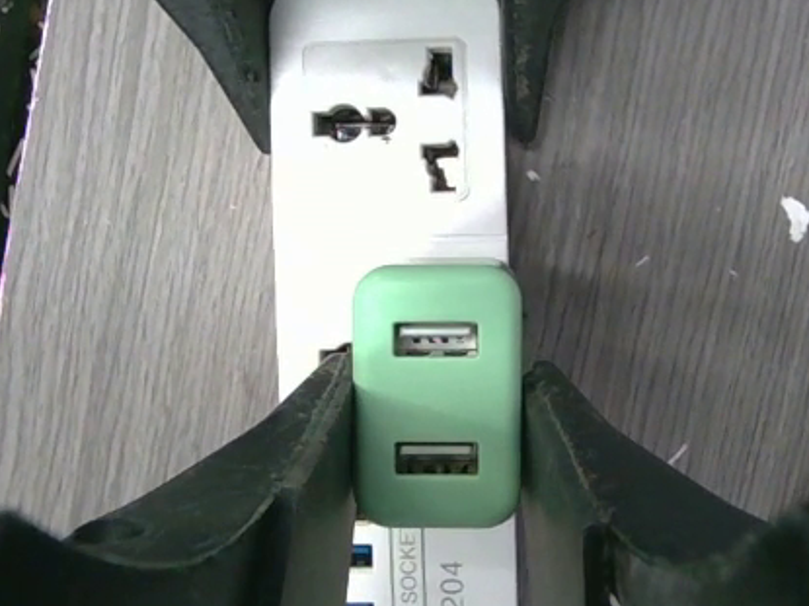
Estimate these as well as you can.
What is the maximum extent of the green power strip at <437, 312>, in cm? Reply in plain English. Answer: The estimated length of the green power strip at <437, 312> is 3.9 cm.
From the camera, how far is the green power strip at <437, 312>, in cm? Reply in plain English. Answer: Relative to the camera, the green power strip at <437, 312> sits at a depth of 12.4 cm.
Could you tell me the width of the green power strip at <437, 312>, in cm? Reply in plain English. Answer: The estimated width of the green power strip at <437, 312> is 2.4 cm.
